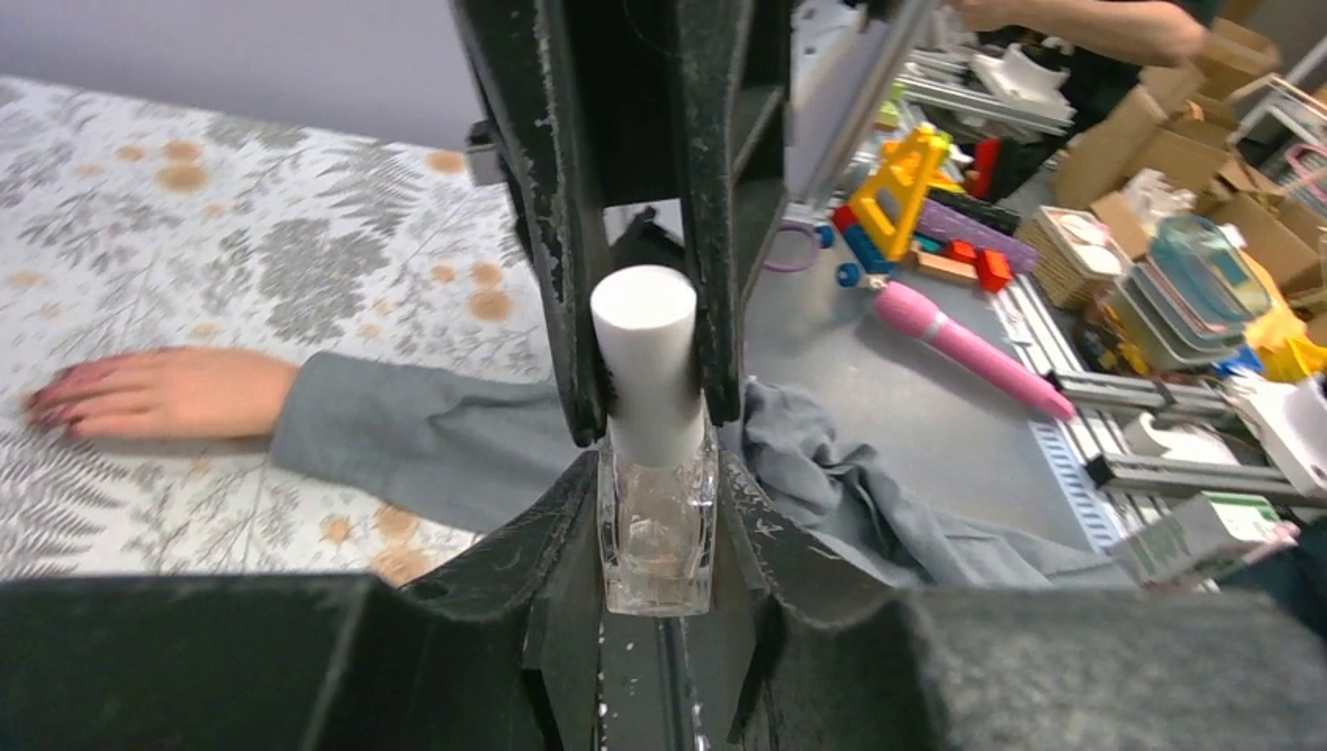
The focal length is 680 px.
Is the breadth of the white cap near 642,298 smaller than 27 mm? Yes
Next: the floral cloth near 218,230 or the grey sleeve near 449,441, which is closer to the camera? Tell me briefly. Closer: the grey sleeve
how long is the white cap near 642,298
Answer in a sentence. It comes to about 33 mm.
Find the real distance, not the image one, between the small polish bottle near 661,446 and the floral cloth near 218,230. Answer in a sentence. The distance is about 620 mm.
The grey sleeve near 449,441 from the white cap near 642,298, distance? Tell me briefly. 406 mm or so.
